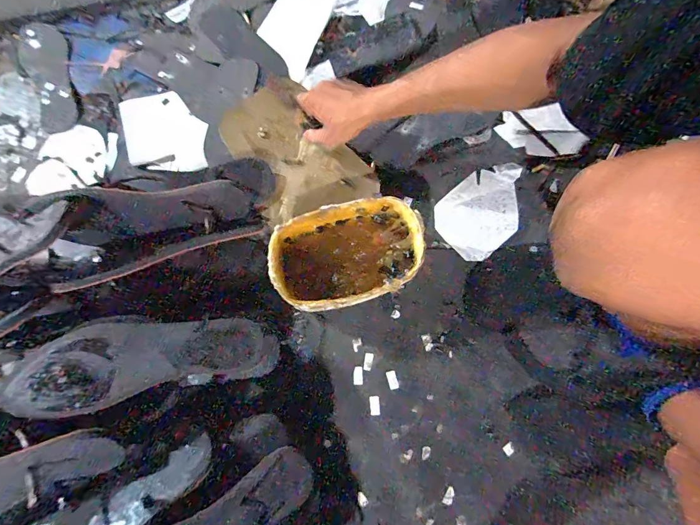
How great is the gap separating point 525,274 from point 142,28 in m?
0.800

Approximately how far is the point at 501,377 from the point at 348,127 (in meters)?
0.401

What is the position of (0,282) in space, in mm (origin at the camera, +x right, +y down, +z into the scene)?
(-373, 21, 381)

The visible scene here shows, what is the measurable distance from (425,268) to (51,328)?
1.545 ft

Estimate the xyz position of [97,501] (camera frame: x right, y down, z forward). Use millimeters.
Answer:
(-255, 241, 359)

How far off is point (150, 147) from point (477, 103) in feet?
1.687

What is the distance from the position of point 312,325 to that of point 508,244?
0.317 m

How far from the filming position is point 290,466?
0.460 meters

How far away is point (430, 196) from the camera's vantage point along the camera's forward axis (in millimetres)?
557

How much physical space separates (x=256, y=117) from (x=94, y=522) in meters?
0.556

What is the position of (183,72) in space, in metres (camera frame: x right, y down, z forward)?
(-0.294, -0.337, 0.633)

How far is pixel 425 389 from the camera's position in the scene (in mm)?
506

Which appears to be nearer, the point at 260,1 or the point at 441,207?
the point at 441,207

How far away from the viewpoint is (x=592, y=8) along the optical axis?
602 millimetres

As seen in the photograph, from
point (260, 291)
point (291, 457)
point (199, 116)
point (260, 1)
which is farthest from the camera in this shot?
point (260, 1)

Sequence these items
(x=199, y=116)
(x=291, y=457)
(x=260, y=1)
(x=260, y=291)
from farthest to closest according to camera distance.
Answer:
(x=260, y=1) > (x=199, y=116) > (x=260, y=291) > (x=291, y=457)

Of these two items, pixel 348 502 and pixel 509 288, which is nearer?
pixel 348 502

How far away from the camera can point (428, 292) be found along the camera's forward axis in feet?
1.747

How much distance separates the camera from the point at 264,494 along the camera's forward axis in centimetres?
43.3

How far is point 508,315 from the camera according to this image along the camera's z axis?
511mm

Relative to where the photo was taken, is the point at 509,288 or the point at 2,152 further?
the point at 2,152

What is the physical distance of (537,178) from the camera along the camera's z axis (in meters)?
0.556

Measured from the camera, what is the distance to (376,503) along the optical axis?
47.0cm
